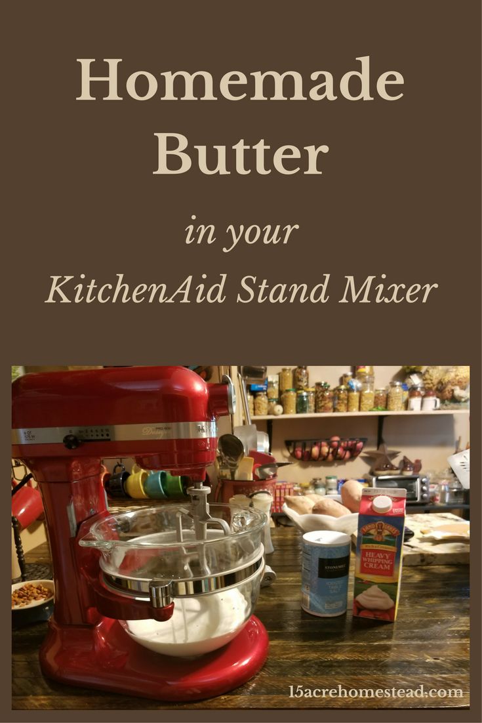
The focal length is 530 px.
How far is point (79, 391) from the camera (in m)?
0.727
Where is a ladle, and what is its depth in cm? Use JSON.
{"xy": [231, 452], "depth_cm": 102.6}
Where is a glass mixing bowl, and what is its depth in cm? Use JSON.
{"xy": [189, 568], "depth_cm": 72.6}
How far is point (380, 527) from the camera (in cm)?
84.1
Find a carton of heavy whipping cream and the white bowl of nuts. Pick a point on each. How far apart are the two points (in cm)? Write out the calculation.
Carton of heavy whipping cream: pixel (380, 554), depth ~ 84.0 cm
White bowl of nuts: pixel (32, 601), depth ~ 86.1 cm
Offset across the image ~ 56.4 cm
Depth offset = 86.1 - 84.0 = 2.1 cm
Distance = sqrt(offset across the image**2 + depth offset**2) = sqrt(56.4**2 + 2.1**2) = 56.4 cm
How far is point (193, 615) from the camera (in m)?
0.702
